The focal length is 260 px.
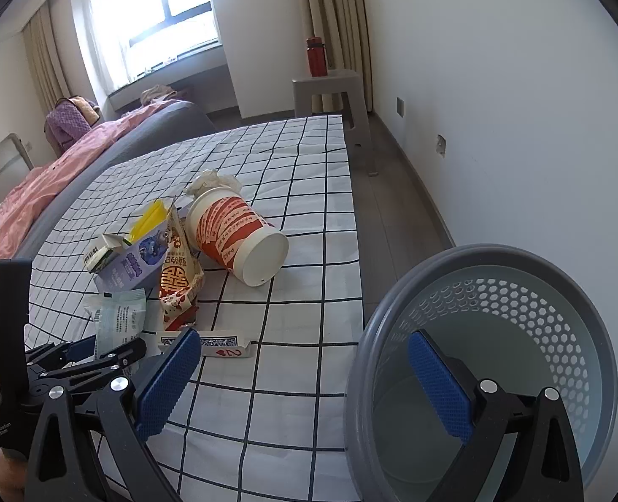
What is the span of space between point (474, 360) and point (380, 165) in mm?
1073

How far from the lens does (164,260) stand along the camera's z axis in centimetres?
23.5

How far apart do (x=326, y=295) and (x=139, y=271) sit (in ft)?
0.621

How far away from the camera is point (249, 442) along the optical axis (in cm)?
13.6

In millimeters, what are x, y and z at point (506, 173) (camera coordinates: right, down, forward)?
(419, -168, 413)

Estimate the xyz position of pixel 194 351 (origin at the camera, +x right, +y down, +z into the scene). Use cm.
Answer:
(-4.8, 4.2, 9.5)

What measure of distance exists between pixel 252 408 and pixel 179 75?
2605mm

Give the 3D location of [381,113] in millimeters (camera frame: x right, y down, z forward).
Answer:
(475, -904, 1491)

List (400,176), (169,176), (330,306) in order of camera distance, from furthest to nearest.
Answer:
(400,176) → (169,176) → (330,306)

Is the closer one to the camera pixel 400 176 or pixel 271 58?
pixel 400 176

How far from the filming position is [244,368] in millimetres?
176

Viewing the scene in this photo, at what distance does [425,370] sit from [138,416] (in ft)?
0.344

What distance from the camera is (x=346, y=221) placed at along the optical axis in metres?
0.271

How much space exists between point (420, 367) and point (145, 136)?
3.477 feet

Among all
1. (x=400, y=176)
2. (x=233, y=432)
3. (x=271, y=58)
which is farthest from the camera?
(x=271, y=58)

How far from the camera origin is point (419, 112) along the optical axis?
0.861m

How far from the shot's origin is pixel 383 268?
77.2 cm

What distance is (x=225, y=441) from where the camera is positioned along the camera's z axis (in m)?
0.136

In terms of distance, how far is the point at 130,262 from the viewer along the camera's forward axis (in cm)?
22.3

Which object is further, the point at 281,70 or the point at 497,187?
the point at 281,70

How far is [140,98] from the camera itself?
5.703 ft

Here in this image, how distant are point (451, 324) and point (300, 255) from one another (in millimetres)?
186

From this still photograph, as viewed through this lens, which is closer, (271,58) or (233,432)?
(233,432)
